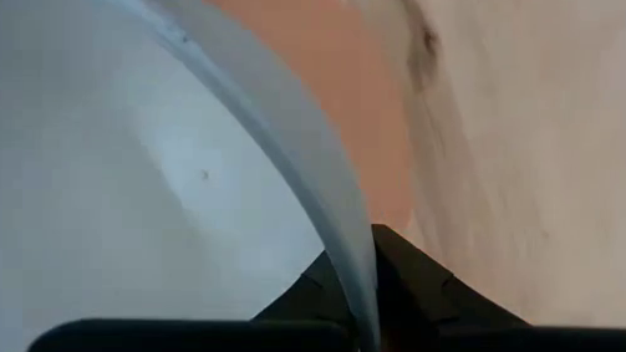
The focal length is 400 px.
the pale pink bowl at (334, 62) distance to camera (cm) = 18.9
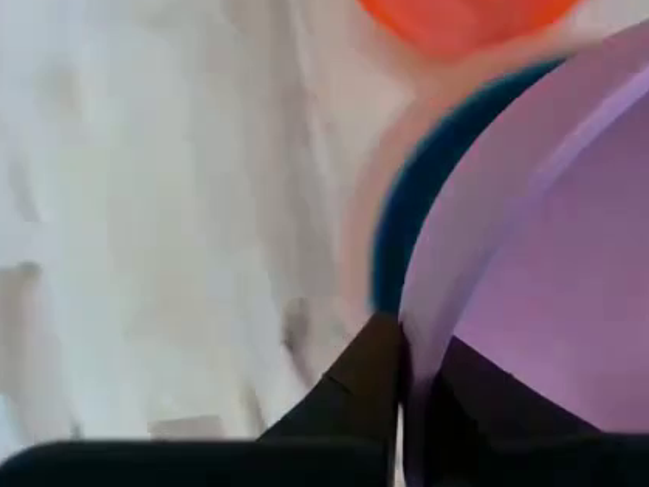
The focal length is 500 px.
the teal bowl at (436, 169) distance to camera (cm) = 24.9
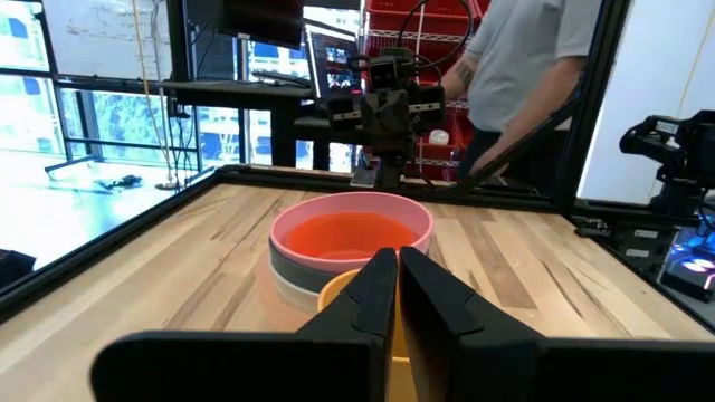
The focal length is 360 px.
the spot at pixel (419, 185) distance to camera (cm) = 80.9
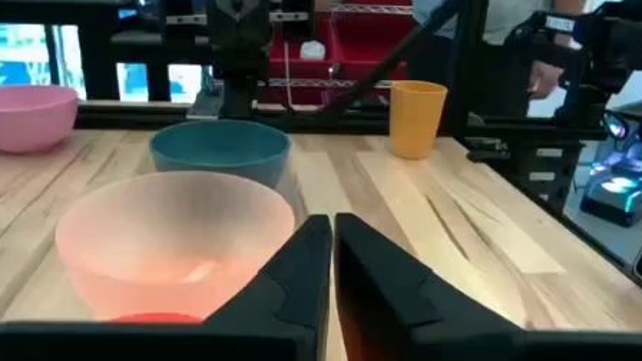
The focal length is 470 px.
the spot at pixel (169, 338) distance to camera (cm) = 3.5
